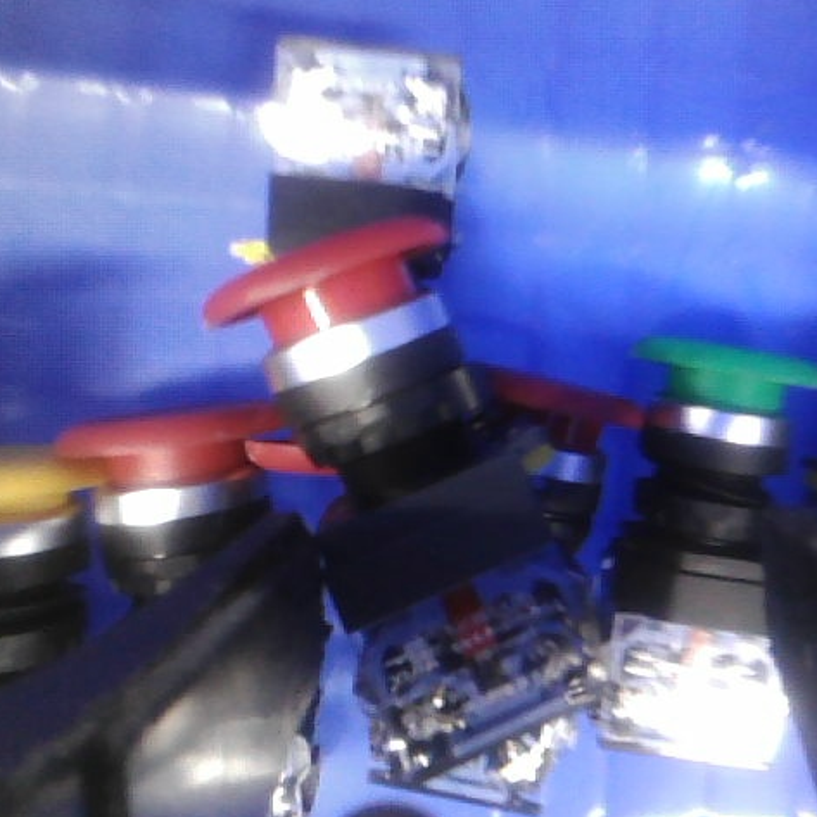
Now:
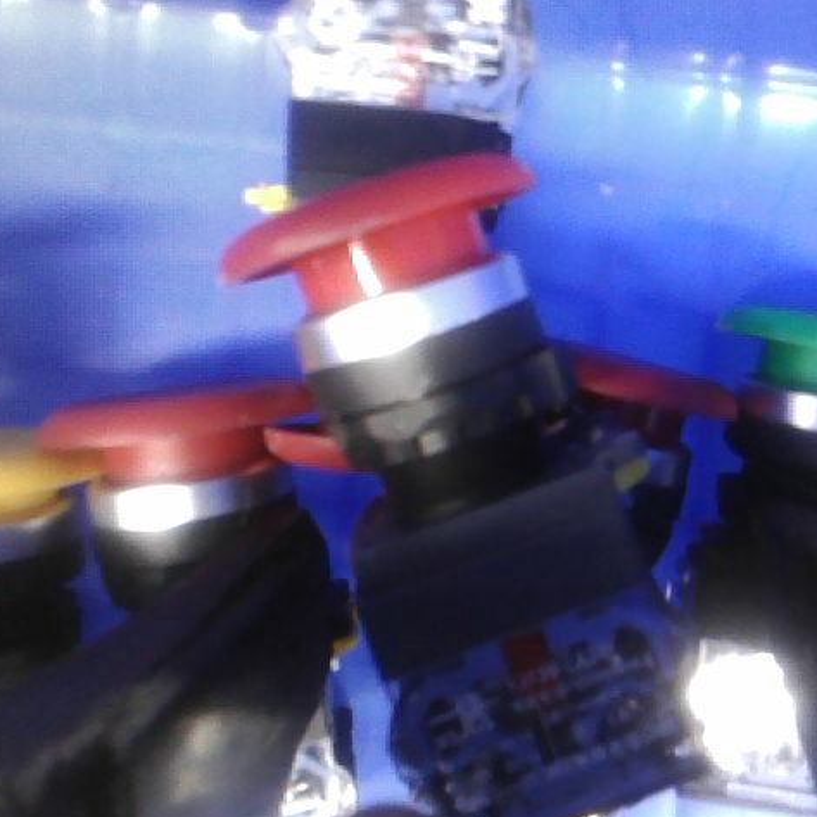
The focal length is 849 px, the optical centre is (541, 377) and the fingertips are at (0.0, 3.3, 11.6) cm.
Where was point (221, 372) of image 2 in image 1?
[207, 395]
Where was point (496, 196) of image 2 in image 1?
[420, 249]
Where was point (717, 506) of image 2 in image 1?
[634, 505]
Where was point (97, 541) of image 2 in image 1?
[102, 537]
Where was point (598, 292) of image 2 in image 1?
[534, 328]
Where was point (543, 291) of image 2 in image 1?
[488, 327]
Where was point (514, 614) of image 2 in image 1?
[449, 573]
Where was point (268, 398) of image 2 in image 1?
[247, 416]
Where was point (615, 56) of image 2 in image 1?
[543, 134]
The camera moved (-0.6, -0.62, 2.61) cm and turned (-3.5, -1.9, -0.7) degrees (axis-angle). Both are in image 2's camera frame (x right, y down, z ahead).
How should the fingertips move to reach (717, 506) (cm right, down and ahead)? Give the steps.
Match in image 1: (634, 505)
Lens distortion: small
Corrected for the turn = (634, 505) rotated by (3.5, 1.9, 0.7) degrees = (661, 454)
Shift in x = 661 - 717 = -56 px
Pixels from centre = 661 - 541 = 120 px
Depth = (focal length * move right - pixels from centre * move ahead) / shift = (849 * (-0.6) - 120 * 2.61) / (-56) = (-509.4 - 313.2) / (-56) = -822.6 / (-56) = 14.7 cm
Right of the camera = (x - centre x) * depth / focal length = (717 - 541) * 14.7 / 849 = 3.0 cm
Down from the camera = (y - centre y) * depth / focal length = (506 - 377) * 14.7 / 849 = 2.2 cm
From the fingertips = (right, down, depth) - fingertips = (3.0, 2.2, 14.7) - (0.0, 3.3, 11.6) = (3.0, -1.1, 3.1) cm
Between the fingers? no
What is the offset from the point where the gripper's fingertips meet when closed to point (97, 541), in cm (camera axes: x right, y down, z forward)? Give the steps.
Match in image 1: (102, 537)
Lens distortion: small
Corrected for the turn = (102, 537) rotated by (3.5, 1.9, 0.7) degrees = (139, 477)
Shift in y = 477 - 541 = -64 px
Pixels from centre = 477 - 377 = 100 px
Depth = (focal length * move down - pixels from centre * move ahead) / shift = (849 * (-0.62) - 100 * 2.61) / (-64) = (-526.38 - 261) / (-64) = -787.38 / (-64) = 12.3 cm
Right of the camera = (x - centre x) * depth / focal length = (97 - 541) * 12.3 / 849 = -6.4 cm
Down from the camera = (y - centre y) * depth / focal length = (541 - 377) * 12.3 / 849 = 2.4 cm
From the fingertips = (right, down, depth) - fingertips = (-6.4, 2.4, 12.3) - (0.0, 3.3, 11.6) = (-6.4, -0.9, 0.7) cm
Between the fingers? no
